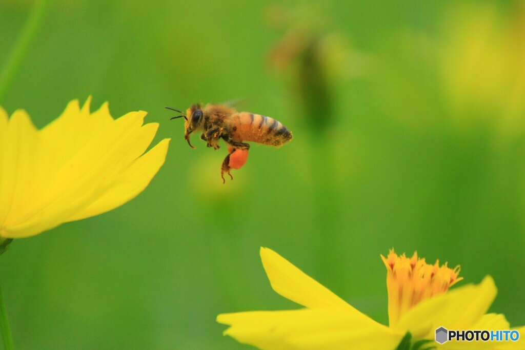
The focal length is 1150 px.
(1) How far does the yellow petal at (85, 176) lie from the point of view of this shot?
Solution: About 133 millimetres.
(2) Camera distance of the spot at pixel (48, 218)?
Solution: It's about 129 millimetres away.
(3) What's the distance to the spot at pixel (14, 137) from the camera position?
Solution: Its depth is about 138 millimetres.
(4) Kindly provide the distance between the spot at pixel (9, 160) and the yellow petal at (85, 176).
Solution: It comes to 11 millimetres.
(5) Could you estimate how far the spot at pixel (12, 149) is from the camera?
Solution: I'd say 138 millimetres.
